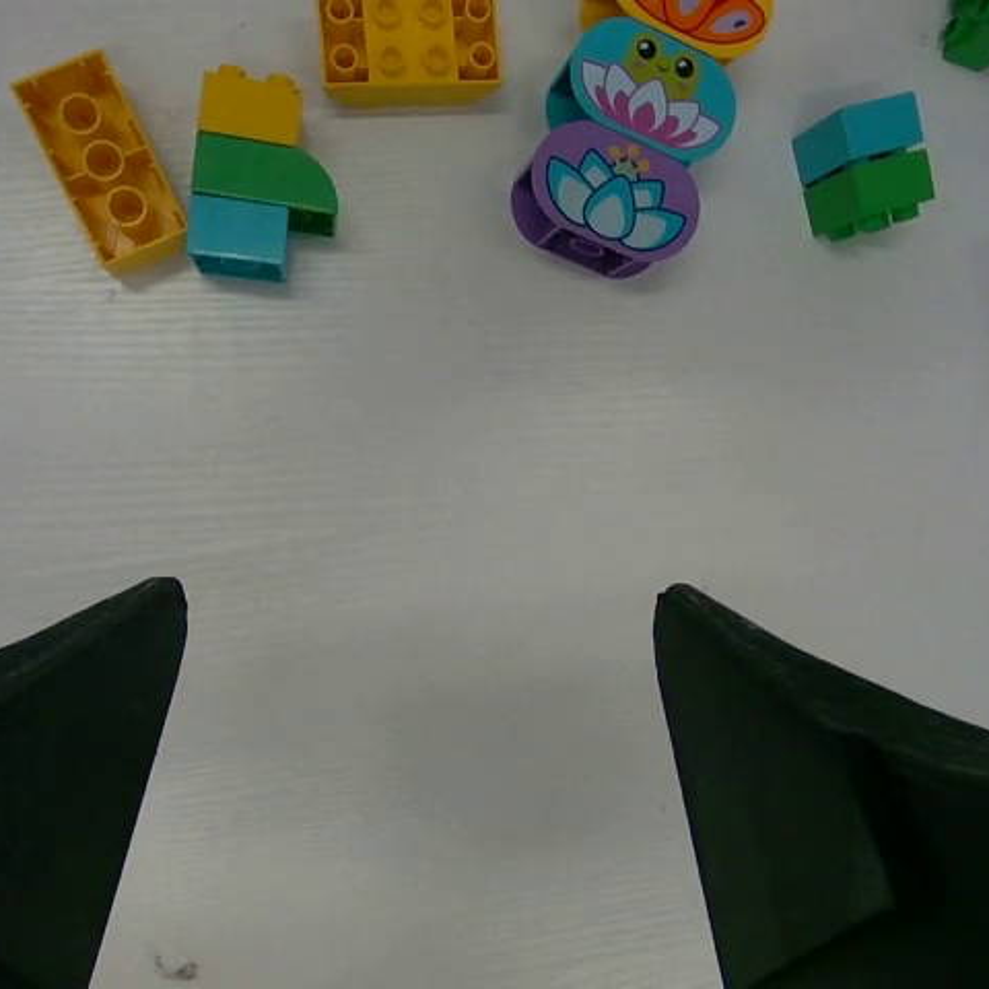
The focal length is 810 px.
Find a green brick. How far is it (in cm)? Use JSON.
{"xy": [878, 194], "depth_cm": 29.4}
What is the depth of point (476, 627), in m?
0.31
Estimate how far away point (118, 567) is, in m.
0.29
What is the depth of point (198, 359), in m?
0.29
